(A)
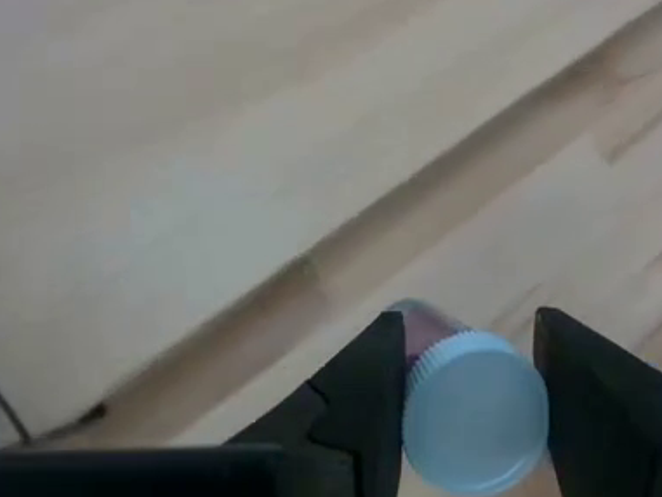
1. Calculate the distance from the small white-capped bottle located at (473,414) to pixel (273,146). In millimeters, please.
149mm
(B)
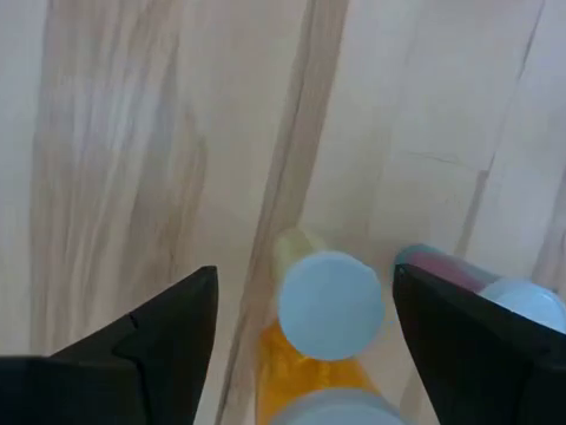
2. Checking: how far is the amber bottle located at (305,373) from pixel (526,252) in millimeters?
111mm
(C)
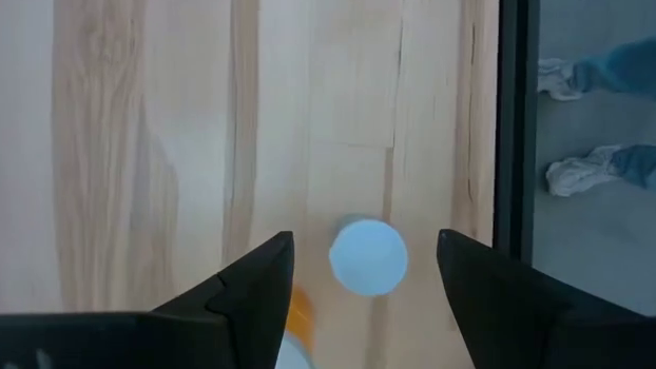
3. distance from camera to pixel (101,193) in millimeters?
178mm
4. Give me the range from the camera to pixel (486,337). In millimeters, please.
77mm
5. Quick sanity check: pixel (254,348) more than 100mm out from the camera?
no
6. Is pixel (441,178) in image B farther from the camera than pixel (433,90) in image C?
no
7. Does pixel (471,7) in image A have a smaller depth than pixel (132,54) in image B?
no
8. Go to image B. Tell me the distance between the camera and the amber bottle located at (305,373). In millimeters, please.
117mm
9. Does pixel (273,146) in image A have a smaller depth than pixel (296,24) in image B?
no
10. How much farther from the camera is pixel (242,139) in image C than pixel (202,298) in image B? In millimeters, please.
93mm
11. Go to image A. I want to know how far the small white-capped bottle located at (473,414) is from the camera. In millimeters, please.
91mm
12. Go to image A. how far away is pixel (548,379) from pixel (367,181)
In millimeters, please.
135mm
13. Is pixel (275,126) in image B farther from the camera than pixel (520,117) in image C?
no
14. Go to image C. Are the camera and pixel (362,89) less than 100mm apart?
no
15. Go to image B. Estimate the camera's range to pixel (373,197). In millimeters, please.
153mm
